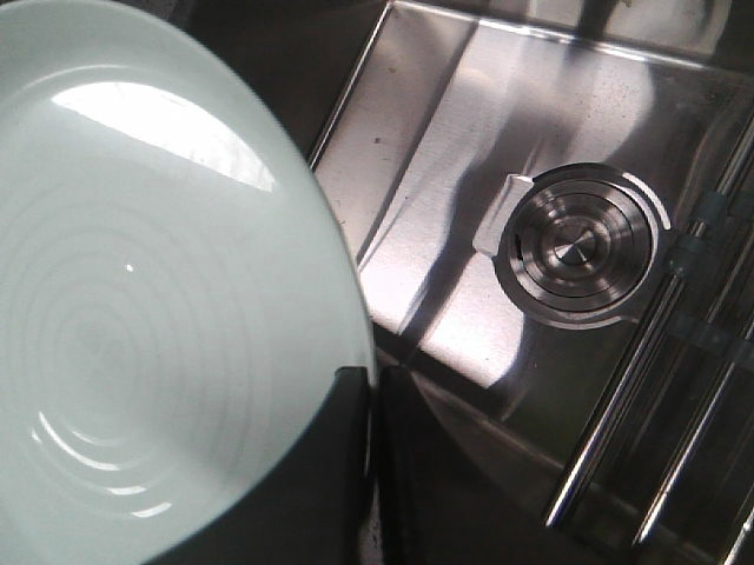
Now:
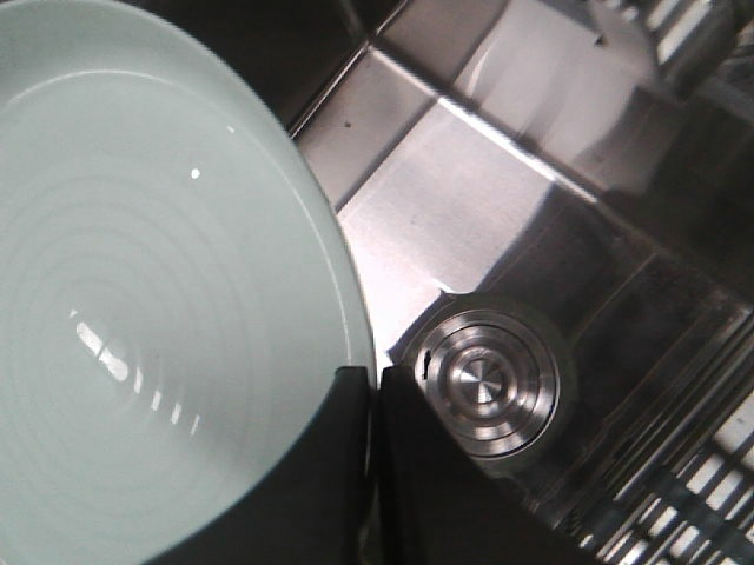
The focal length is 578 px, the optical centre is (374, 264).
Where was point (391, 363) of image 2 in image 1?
[485, 250]
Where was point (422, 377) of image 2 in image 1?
[517, 254]
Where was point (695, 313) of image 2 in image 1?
out of view
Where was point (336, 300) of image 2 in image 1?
moved
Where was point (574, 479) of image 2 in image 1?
[688, 298]
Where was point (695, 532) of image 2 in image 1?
out of view
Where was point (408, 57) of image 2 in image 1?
out of view
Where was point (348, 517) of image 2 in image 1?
on the gripper
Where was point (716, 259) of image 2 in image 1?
out of view
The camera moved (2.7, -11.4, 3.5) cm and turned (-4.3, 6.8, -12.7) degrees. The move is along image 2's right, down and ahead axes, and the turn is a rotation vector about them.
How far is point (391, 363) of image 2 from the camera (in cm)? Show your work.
Match in image 1: (485, 250)
Lens distortion: small
Corrected for the turn = (485, 250) rotated by (4.3, -6.8, 12.7) degrees = (421, 224)
Shift in y = 224 - 363 = -139 px
Pixels from centre = 224 - 264 = -40 px
Depth = (focal length * move down - pixels from centre * move ahead) / shift = (578 * (-11.4) - (-40) * 3.5) / (-139) = (-6589.2 - (-140)) / (-139) = -6449.2 / (-139) = 46.4 cm
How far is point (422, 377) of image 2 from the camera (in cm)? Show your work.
Match in image 1: (517, 254)
Lens distortion: small
Corrected for the turn = (517, 254) rotated by (4.3, -6.8, 12.7) degrees = (450, 235)
Shift in y = 235 - 377 = -142 px
Pixels from centre = 235 - 264 = -29 px
Depth = (focal length * move down - pixels from centre * move ahead) / shift = (578 * (-11.4) - (-29) * 3.5) / (-142) = (-6589.2 - (-101.5)) / (-142) = -6487.7 / (-142) = 45.7 cm
